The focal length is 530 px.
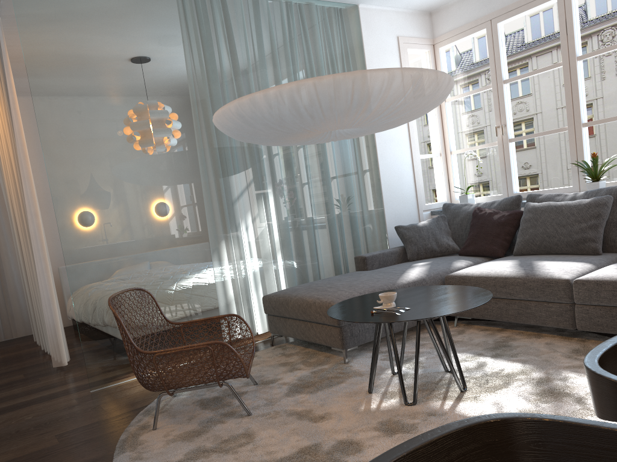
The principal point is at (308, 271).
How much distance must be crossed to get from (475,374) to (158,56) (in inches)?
120

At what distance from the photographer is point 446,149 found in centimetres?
553

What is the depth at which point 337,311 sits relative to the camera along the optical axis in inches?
110

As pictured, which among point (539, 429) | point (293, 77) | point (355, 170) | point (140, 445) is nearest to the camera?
point (539, 429)

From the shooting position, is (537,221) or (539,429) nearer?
(539,429)

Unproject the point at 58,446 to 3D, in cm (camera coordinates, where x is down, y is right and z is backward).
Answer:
(91, -129, -275)

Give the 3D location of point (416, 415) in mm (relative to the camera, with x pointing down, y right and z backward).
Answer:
(671, 497, -2460)

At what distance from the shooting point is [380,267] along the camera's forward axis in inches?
181

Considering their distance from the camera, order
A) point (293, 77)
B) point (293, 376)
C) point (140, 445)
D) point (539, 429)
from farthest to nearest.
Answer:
point (293, 77), point (293, 376), point (140, 445), point (539, 429)

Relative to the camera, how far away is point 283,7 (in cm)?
443

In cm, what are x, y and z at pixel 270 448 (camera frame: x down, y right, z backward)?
(78, -17, -235)

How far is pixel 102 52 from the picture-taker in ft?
11.9

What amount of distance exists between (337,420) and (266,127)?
159 centimetres

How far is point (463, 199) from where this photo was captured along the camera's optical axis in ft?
17.0

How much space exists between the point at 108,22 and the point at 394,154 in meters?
2.74

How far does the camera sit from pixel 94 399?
346cm

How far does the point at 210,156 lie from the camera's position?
4.09m

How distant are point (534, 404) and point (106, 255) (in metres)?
2.82

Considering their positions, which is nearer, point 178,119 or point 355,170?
point 178,119

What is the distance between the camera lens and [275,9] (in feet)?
14.4

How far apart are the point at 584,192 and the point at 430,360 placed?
5.99 ft

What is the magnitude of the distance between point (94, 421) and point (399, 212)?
3353 mm

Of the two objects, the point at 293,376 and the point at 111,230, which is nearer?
the point at 293,376
